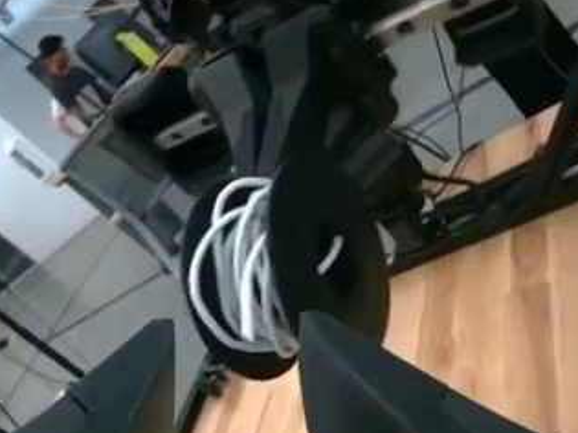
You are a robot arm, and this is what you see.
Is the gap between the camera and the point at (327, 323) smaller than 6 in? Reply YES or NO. YES.
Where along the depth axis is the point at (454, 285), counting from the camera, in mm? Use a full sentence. In camera coordinates, the point at (454, 285) has a depth of 660 mm.
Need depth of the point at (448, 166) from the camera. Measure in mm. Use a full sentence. Along the camera's viewing axis, the point at (448, 166) is 816 mm out.
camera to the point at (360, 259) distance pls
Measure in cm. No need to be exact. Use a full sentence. Measured from the camera, the point at (360, 259) is 18 cm away.
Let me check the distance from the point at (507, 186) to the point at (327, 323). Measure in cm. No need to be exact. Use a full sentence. The direct distance between the point at (507, 186) and the point at (327, 323) works out to 63 cm.
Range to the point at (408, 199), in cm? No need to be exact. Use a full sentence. The point at (408, 199) appears at a camera distance of 69 cm.
